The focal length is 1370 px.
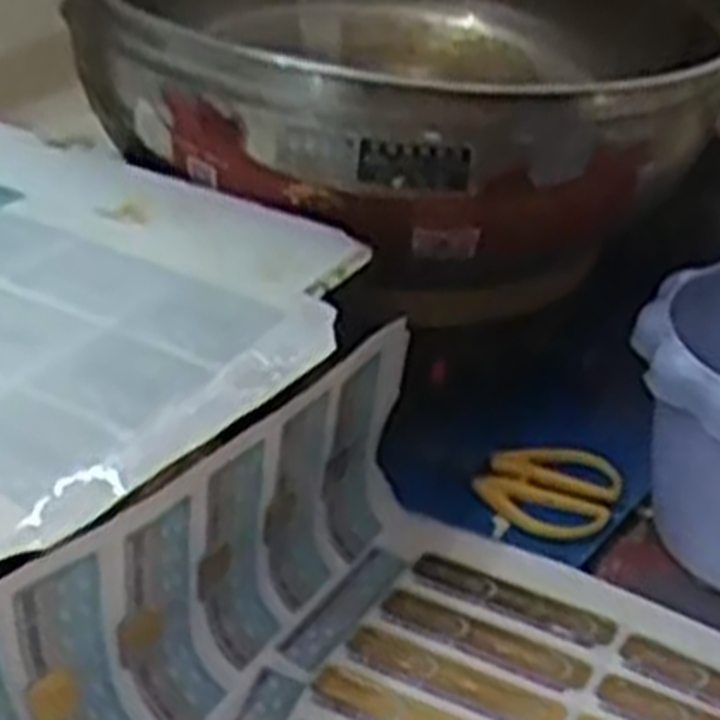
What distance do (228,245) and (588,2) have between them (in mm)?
350

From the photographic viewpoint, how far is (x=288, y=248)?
55.3 centimetres

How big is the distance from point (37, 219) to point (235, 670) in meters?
0.196

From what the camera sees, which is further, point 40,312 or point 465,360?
point 465,360

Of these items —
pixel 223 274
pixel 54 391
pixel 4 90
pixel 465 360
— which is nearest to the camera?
pixel 54 391

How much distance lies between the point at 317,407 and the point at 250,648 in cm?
9.9

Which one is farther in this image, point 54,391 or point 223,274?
point 223,274

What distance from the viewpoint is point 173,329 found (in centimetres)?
49.5

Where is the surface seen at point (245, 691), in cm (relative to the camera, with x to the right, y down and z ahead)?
(-4.4, 12.8, 52.3)

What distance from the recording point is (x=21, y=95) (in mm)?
922

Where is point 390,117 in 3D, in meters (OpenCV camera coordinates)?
(0.014, -0.103, 0.604)

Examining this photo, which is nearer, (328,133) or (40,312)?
(40,312)

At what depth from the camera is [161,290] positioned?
1.698 ft

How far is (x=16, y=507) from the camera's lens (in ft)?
1.337

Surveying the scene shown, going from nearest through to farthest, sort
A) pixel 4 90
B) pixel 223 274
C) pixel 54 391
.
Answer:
pixel 54 391 < pixel 223 274 < pixel 4 90

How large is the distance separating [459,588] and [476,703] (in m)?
0.070

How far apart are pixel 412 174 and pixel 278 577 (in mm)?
172

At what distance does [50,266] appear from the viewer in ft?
1.737

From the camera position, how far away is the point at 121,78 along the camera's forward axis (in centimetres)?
61.5

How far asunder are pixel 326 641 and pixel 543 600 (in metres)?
0.099

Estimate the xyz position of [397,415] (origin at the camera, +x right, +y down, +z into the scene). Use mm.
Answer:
(17, 26, 622)

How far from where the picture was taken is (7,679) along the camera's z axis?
17.22 inches

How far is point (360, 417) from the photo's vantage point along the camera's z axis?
1.913ft
